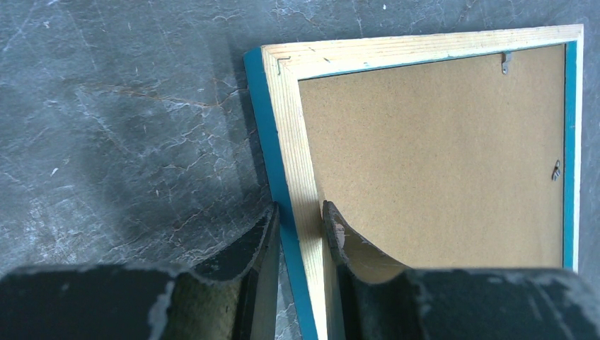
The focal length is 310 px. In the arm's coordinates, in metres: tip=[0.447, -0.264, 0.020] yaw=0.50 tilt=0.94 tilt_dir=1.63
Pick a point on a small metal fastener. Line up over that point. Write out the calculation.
Small metal fastener: pixel (506, 56)
Going straight down, the gripper lands at: (300, 209)
Offset right in the picture ≈ 0.182 m
Offset up in the picture ≈ 0.101 m
Picture right, in the arm's axes = (cos(yaw), sin(yaw)) = (cos(0.50), sin(0.50)) = (0.878, 0.479)
Picture up, in the arm's axes = (-sin(yaw), cos(yaw)) = (-0.479, 0.878)
Move = offset right × picture right + offset up × picture up = 0.182 × (0.878, 0.479) + 0.101 × (-0.479, 0.878) = (0.111, 0.176) m
New position = tip + move = (0.447, -0.264) + (0.111, 0.176) = (0.558, -0.088) m
Length of the move = √(0.111² + 0.176²) = 0.208 m
Lined up to begin with (within 0.02 m)? 0.208 ≥ 0.02, so no
